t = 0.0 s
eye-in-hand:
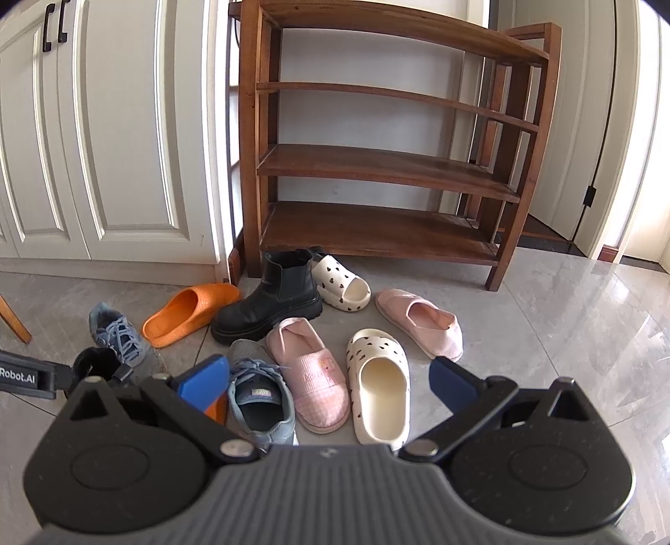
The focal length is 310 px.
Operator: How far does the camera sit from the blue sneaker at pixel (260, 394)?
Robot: 417 mm
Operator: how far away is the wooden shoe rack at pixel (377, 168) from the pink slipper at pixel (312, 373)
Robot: 470 mm
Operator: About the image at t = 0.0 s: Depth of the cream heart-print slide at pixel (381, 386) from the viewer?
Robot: 499 mm
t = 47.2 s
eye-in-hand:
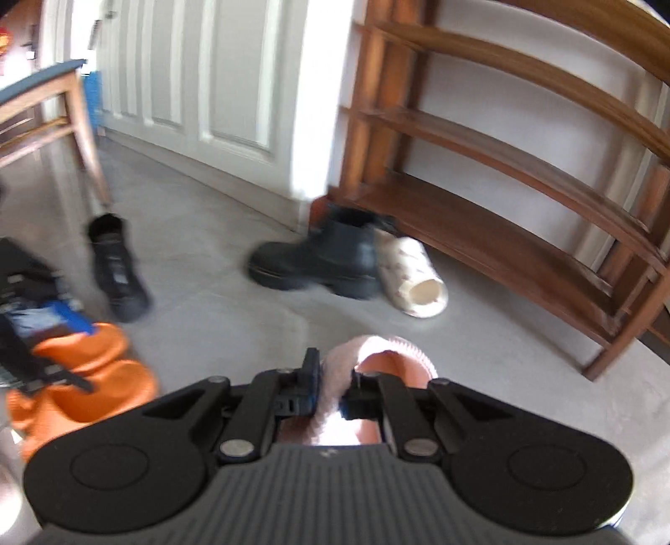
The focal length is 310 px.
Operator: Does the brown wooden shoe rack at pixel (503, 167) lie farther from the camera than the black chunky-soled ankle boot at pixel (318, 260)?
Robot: no
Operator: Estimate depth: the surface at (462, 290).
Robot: 595 mm
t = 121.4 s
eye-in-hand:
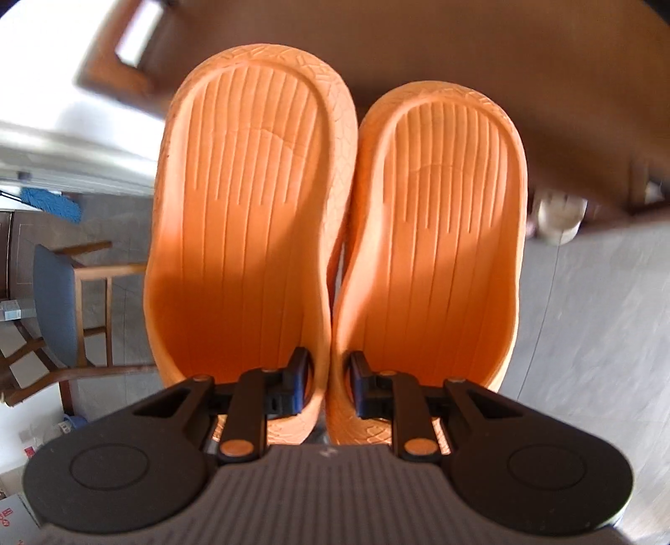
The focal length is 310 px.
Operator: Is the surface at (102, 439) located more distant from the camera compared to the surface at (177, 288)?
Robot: no
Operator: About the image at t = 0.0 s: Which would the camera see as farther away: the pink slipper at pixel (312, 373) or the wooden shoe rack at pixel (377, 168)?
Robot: the wooden shoe rack
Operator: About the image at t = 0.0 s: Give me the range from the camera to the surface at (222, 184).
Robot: 600 mm
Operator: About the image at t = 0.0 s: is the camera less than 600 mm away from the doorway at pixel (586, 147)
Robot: no
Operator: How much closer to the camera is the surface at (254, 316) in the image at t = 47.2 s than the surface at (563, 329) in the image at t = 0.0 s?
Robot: 220 mm
